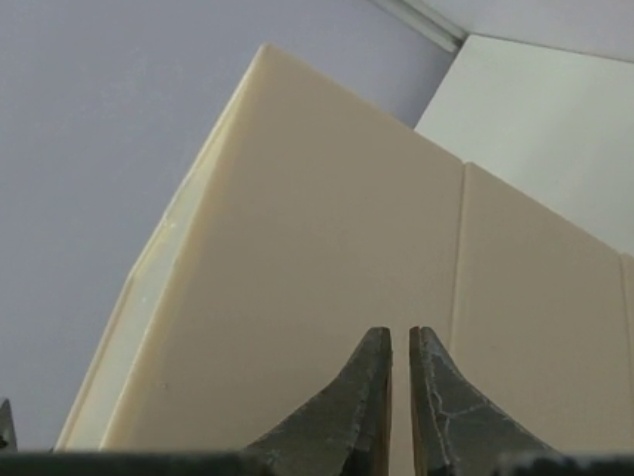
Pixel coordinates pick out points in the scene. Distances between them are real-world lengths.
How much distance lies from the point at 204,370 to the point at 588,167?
359 mm

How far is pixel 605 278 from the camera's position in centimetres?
22.1

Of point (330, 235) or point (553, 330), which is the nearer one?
point (330, 235)

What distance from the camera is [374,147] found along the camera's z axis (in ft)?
0.620

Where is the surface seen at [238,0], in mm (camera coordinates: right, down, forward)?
(-83, -263, 739)

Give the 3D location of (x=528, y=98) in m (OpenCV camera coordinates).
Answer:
(0.184, -0.122, 0.540)

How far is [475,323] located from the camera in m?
0.178

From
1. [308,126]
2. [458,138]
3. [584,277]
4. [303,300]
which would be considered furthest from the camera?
[458,138]

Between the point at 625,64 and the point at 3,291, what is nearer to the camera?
the point at 625,64

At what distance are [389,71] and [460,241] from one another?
0.638m

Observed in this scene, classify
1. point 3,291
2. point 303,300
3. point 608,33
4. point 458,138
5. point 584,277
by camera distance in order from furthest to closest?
point 3,291 → point 458,138 → point 608,33 → point 584,277 → point 303,300

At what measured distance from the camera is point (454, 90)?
69.8 centimetres

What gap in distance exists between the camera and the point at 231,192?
16.1 centimetres

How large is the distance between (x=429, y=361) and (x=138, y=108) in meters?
0.706

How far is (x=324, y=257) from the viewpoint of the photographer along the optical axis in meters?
0.164

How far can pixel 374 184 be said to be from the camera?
0.182 metres

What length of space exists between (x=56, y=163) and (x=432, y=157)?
26.15 inches

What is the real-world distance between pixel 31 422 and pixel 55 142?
1.243 ft

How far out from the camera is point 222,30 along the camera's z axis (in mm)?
747

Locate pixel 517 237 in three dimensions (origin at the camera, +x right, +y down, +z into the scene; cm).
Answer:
(6.7, 0.0, 20.4)

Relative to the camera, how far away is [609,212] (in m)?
0.382

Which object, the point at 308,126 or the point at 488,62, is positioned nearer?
the point at 308,126

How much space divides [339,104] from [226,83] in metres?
0.606
